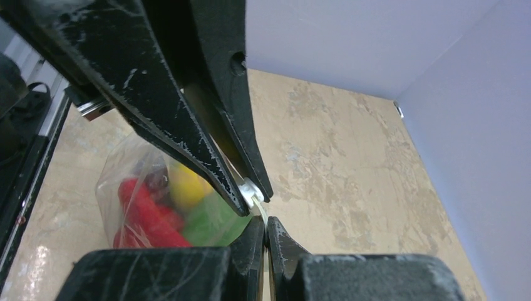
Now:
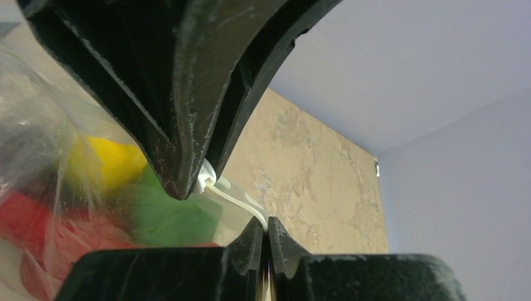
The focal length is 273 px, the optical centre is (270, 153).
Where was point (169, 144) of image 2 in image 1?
moved
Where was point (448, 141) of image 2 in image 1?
[458, 60]
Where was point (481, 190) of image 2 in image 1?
[502, 96]
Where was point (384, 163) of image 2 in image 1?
[405, 103]
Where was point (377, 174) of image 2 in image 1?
[401, 115]
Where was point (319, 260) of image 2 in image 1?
on the gripper
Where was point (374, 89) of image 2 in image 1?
[368, 38]
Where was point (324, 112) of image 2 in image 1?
[330, 76]
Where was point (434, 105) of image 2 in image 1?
[432, 31]
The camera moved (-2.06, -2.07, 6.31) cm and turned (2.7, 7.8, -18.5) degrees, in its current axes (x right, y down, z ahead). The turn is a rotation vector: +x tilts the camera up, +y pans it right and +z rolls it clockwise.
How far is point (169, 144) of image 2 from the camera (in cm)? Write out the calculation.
Match in image 1: it moved, so can't triangulate
Depth by eye ~ 9.3 cm
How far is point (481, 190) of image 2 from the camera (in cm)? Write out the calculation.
Match in image 1: (502, 96)
Lens distortion: small
Without the rotation = (502, 96) rotated by (-2.7, -7.8, 18.5) degrees = (448, 177)
Disparity in x = 448 - 481 = -33 px
Pixels from centre = 448 - 270 = 178 px
Depth = (focal length * move right - pixels from centre * move ahead) / disparity = (273 * (-2.06) - 178 * 6.31) / (-33) = (-562.38 - 1123.18) / (-33) = -1685.56 / (-33) = 51.1 cm
